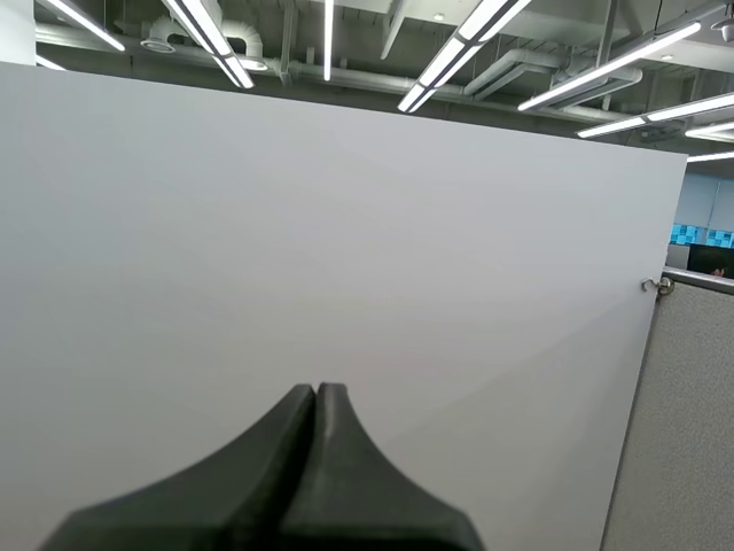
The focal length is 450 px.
Input: what depth is pixel (86, 402) at
Output: 51 cm
Input: Who is nearer to the camera, pixel (443, 260) or pixel (161, 69)?
Output: pixel (443, 260)
Input: How far is it from pixel (504, 105) over to pixel (86, 402)?
Output: 447 cm
